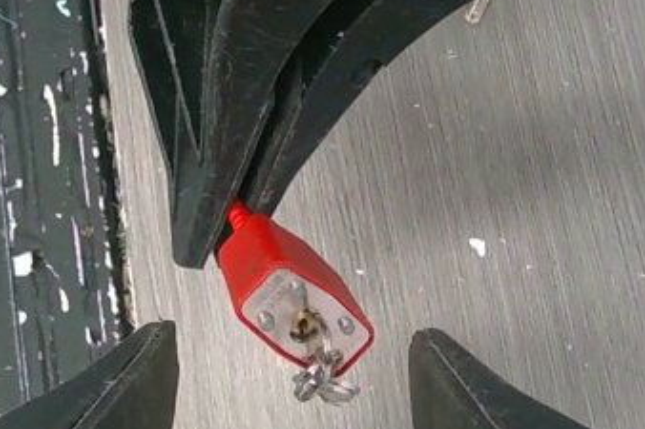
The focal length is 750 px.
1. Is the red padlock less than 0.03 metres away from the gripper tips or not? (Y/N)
Y
